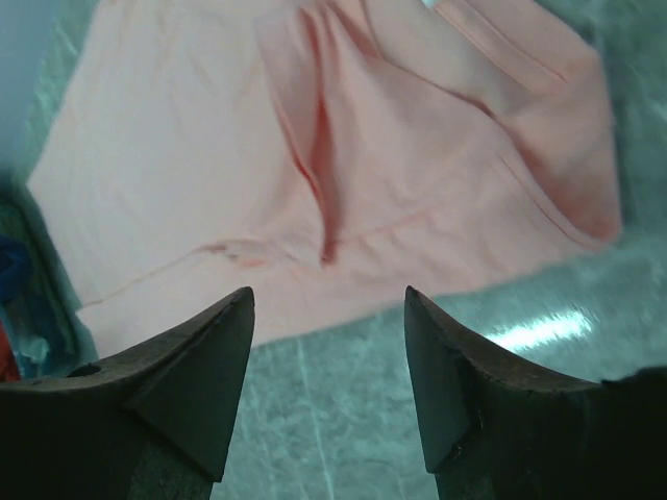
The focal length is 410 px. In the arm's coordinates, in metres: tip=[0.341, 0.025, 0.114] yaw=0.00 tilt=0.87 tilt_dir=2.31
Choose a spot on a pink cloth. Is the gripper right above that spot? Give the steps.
Pink cloth: at (323, 155)
Going straight down, the gripper lands at: (449, 241)
Error right in the picture ≈ -0.080 m
Error up in the picture ≈ 0.045 m
Picture right, in the arm's axes = (cos(yaw), sin(yaw)) = (cos(0.00), sin(0.00)) = (1.000, 0.000)
Picture up, in the arm's axes = (-sin(yaw), cos(yaw)) = (0.000, 1.000)
Move = error right * picture right + error up * picture up = -0.080 * (1.000, 0.000) + 0.045 * (0.000, 1.000) = (-0.080, 0.045) m
New position = tip + move = (0.341, 0.025) + (-0.080, 0.045) = (0.261, 0.070) m
Length of the move = sqrt((-0.080)^2 + 0.045^2) = 0.092 m
Lined up (within 0.02 m)? 0.092 >= 0.02, so no
